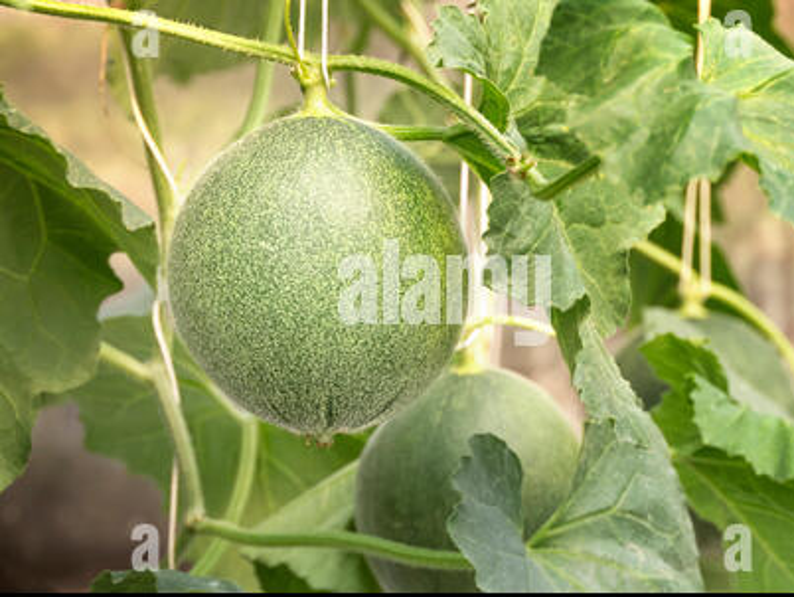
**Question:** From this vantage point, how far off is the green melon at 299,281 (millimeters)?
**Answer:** 741

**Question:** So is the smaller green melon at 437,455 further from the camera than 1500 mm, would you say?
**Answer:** nope

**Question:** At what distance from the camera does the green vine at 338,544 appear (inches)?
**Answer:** 34

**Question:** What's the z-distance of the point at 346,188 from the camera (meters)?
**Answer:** 0.75

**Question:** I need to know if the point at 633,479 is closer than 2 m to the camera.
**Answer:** yep

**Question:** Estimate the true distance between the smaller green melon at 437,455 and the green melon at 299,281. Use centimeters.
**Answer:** 19

